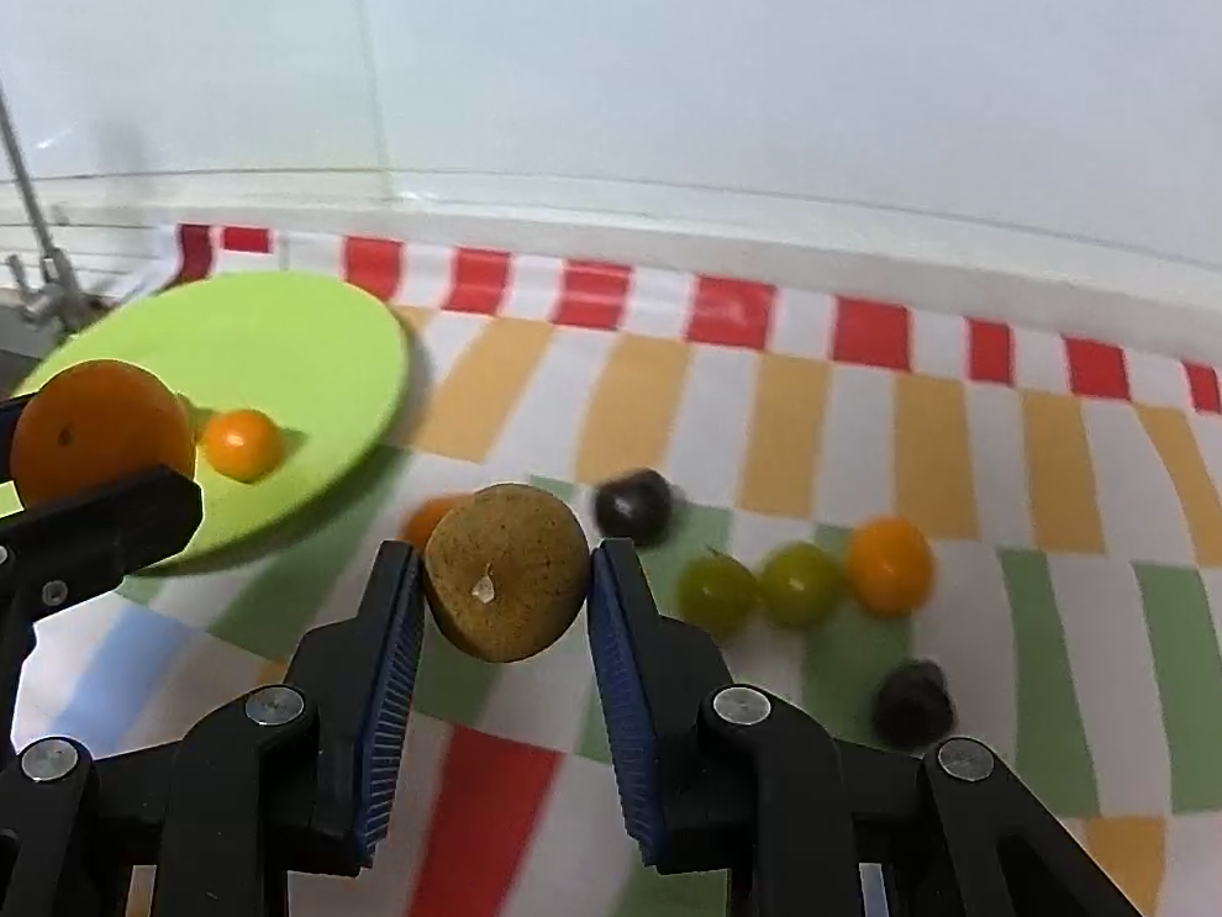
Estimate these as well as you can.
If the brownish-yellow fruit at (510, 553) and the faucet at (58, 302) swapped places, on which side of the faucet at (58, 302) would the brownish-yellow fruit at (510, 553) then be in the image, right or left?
Left.
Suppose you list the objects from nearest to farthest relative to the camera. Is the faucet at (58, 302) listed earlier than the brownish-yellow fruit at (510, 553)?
No.
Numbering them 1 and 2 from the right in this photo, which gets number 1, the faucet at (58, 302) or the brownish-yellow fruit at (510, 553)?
The brownish-yellow fruit.
